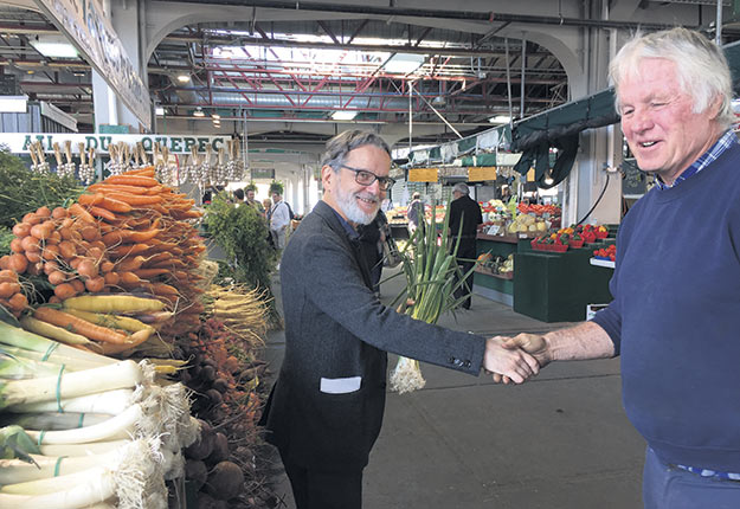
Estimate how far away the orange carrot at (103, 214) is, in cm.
164.6
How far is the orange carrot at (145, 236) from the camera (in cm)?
170.5
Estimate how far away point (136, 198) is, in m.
1.790
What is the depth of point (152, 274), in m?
1.758
